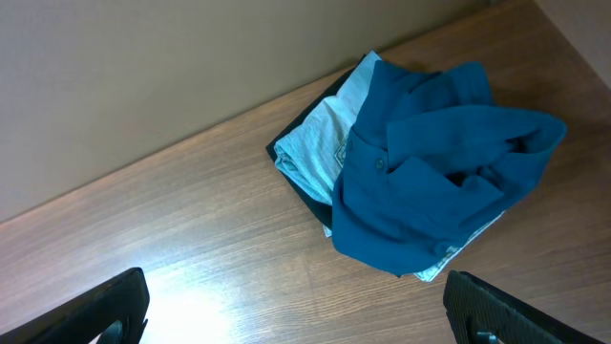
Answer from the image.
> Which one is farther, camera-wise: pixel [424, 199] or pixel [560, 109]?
pixel [560, 109]
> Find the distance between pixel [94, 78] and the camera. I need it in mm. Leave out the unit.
414
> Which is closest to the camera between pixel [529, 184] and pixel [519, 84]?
pixel [529, 184]
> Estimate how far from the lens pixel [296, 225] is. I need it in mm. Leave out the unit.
495
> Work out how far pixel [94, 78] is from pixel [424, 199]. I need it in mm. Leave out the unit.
446
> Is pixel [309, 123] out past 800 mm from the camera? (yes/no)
no
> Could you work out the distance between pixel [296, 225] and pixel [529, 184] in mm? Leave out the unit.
311
